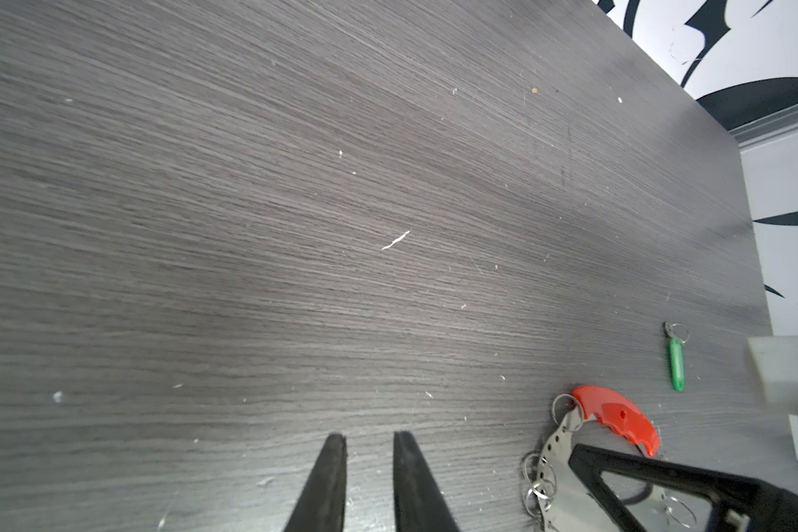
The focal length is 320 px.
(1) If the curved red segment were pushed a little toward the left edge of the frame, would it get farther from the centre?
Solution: No
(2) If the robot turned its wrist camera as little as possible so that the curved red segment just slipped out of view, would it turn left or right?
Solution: Left
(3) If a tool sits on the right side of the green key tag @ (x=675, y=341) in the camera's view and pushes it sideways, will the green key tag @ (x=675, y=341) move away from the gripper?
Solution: No
